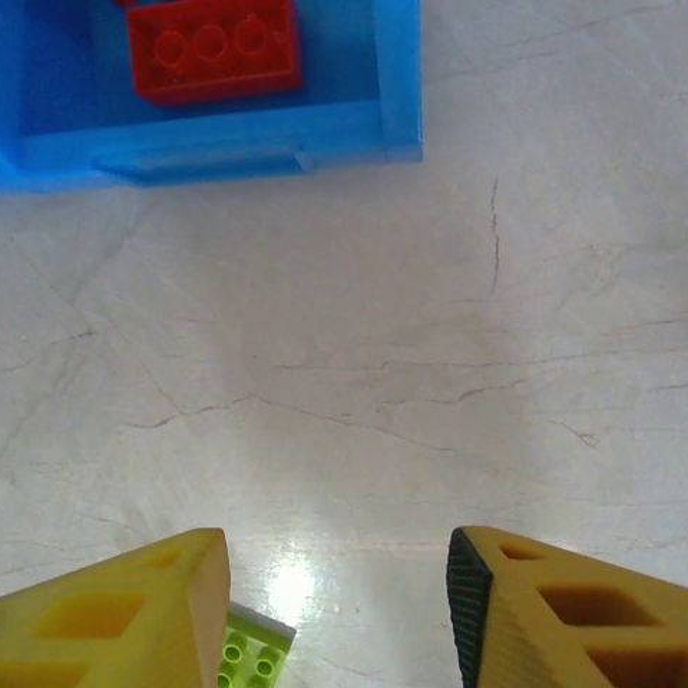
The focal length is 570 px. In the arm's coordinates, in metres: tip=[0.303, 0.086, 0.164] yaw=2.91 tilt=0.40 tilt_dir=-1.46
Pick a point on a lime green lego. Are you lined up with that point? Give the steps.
Lime green lego: at (255, 651)
Spot straight below the gripper: (387, 397)
Offset right in the image ~ -0.061 m
Offset up in the image ~ -0.118 m
Image right, in the arm's axes = (cos(yaw), sin(yaw)) = (cos(2.91), sin(2.91)) = (-0.973, 0.230)
Image up, in the arm's axes = (-sin(yaw), cos(yaw)) = (-0.230, -0.973)
Move = offset right * image right + offset up * image up = -0.061 * (-0.973, 0.230) + (-0.118) * (-0.230, -0.973) = (0.086, 0.101) m
Goal = tip + move = (0.303, 0.086) + (0.086, 0.101) = (0.389, 0.187) m
Distance to move = sqrt(0.086**2 + 0.101**2) = 0.133 m
Lined up (within 0.02 m)? 0.133 >= 0.02, so no
